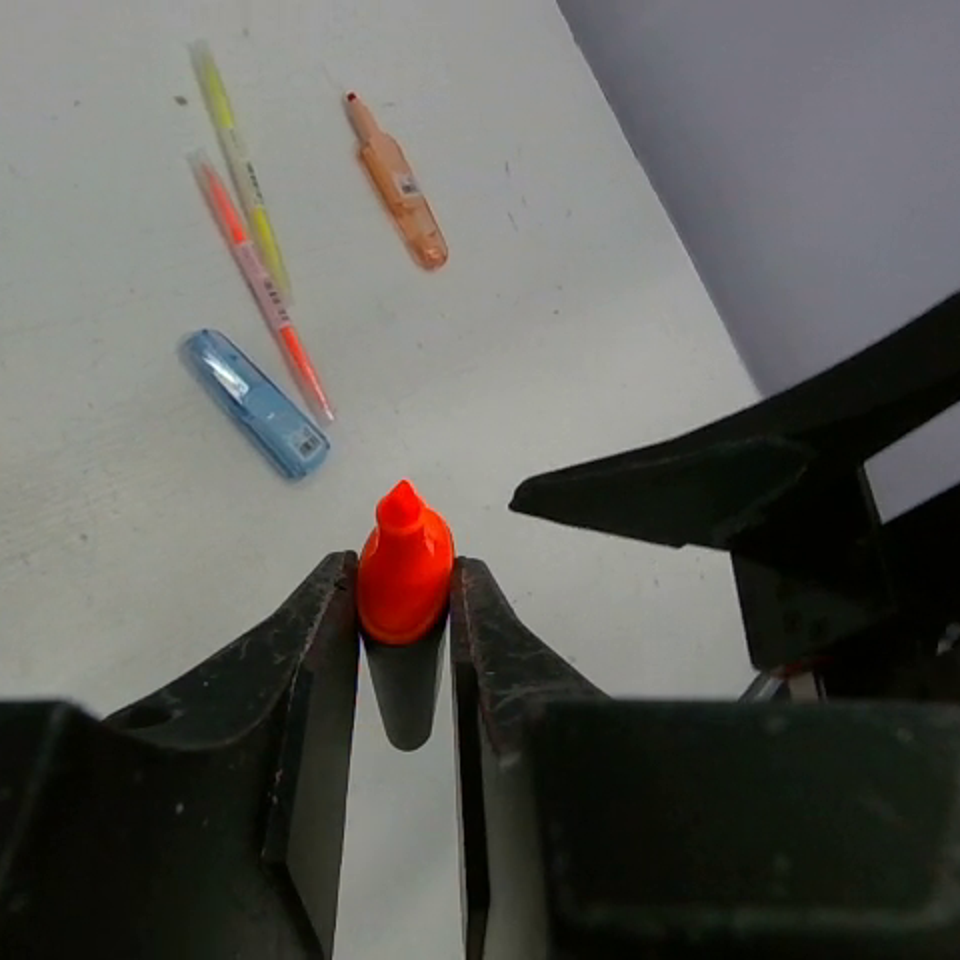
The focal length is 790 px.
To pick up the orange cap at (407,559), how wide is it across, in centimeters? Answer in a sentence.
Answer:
Width-wise, the orange cap at (407,559) comes in at 1.5 cm.
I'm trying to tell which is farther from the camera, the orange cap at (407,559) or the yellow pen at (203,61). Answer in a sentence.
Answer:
Seen from the camera, of the orange cap at (407,559) and the yellow pen at (203,61) the further one is the yellow pen.
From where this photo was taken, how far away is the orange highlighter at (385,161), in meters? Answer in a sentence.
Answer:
In camera coordinates, the orange highlighter at (385,161) has a depth of 0.468 m.
